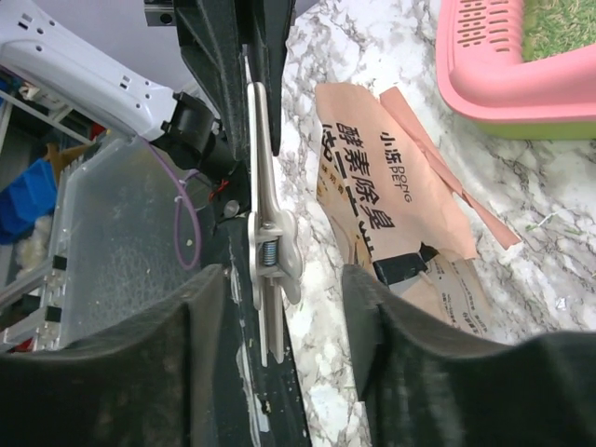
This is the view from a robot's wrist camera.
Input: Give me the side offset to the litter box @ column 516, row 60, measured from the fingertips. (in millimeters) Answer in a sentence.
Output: The lateral offset of the litter box @ column 516, row 60 from the gripper fingertips is 210 millimeters right.
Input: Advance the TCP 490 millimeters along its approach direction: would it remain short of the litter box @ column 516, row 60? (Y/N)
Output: N
